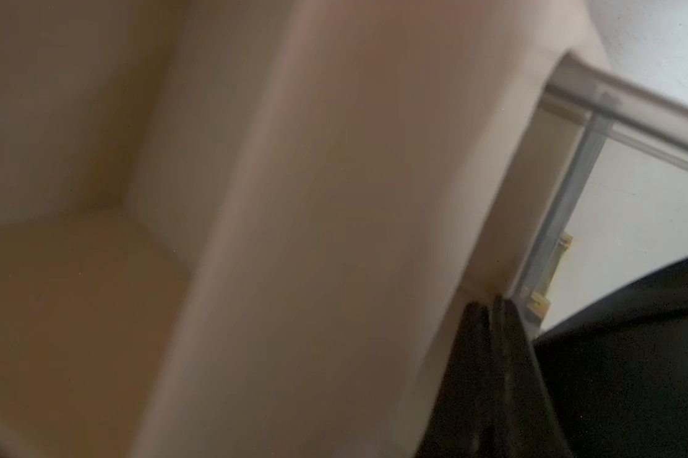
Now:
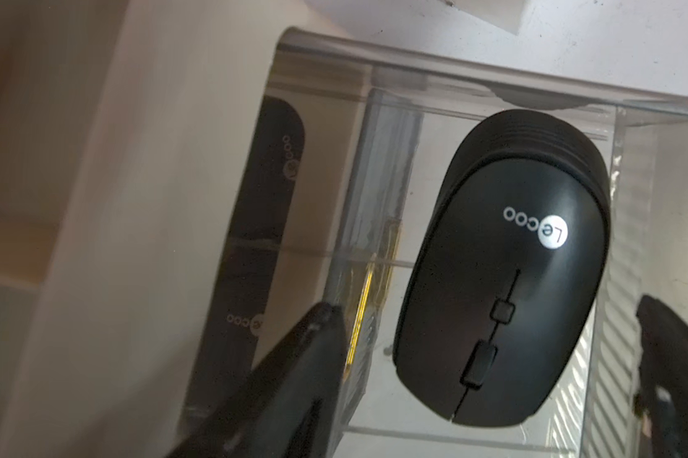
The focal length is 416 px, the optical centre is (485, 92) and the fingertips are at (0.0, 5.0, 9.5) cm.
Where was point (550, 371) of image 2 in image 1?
out of view
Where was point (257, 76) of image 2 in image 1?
[501, 141]
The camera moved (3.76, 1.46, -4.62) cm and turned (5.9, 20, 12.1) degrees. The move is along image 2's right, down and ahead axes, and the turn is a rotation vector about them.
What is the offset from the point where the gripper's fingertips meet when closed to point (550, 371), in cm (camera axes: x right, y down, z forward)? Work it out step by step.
In image 1: out of view, so can't triangulate
Estimated depth ≈ 11.2 cm
Right of the camera ≈ 1.7 cm
Down from the camera ≈ 7.1 cm
From the fingertips = (right, down, depth) - fingertips = (1.7, 7.1, 11.2) - (0.0, 5.0, 9.5) = (1.7, 2.1, 1.7) cm
Between the fingers? no
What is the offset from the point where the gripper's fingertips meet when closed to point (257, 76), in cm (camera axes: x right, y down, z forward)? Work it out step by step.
In image 1: (501, 141)
Lens distortion: small
Corrected for the turn = (501, 141) rotated by (-5.9, -20, -12.1) degrees = (367, 200)
Parallax in y = 200 - 76 = 124 px
Pixels from centre = 200 - 92 = 108 px
Depth = (focal length * move down - pixels from centre * move ahead) / parallax = (416 * 1.46 - 108 * (-4.62)) / 124 = (607.36 - (-498.96)) / 124 = 1106.32 / 124 = 8.9 cm
Right of the camera = (x - centre x) * depth / focal length = (257 - 485) * 8.9 / 416 = -4.9 cm
Down from the camera = (y - centre y) * depth / focal length = (76 - 92) * 8.9 / 416 = -0.3 cm
From the fingertips = (right, down, depth) - fingertips = (-4.9, -0.3, 8.9) - (0.0, 5.0, 9.5) = (-4.9, -5.3, -0.6) cm
Between the fingers? no
